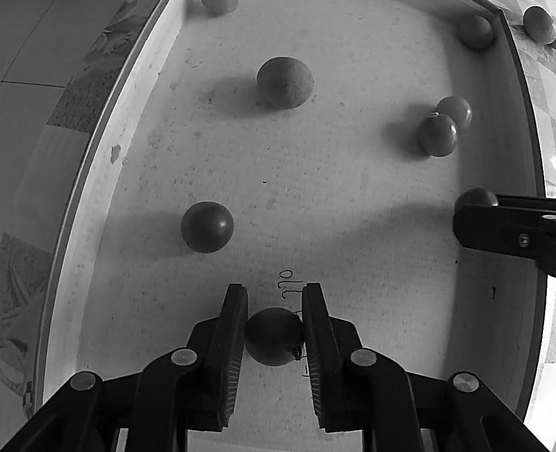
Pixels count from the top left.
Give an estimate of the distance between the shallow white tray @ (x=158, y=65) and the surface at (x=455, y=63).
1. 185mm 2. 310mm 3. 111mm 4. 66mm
1
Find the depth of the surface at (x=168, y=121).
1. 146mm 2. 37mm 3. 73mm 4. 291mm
1
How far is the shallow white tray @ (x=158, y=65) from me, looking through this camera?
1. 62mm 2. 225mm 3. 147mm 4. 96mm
3
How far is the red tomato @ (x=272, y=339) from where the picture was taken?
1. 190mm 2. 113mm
2
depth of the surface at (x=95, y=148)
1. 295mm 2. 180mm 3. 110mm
3
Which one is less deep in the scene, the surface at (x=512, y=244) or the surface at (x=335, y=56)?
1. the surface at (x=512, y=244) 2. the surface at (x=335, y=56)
1
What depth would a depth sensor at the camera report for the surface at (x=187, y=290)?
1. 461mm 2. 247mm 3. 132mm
3
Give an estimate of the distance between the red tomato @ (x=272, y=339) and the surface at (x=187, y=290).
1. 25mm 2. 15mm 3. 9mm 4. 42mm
4
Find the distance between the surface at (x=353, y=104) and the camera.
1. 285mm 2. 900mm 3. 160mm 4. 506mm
3
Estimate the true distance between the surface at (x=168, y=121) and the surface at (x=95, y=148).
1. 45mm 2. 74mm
1
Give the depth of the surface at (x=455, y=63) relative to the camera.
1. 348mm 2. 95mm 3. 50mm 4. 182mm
4
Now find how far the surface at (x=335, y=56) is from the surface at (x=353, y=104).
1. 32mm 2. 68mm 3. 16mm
1
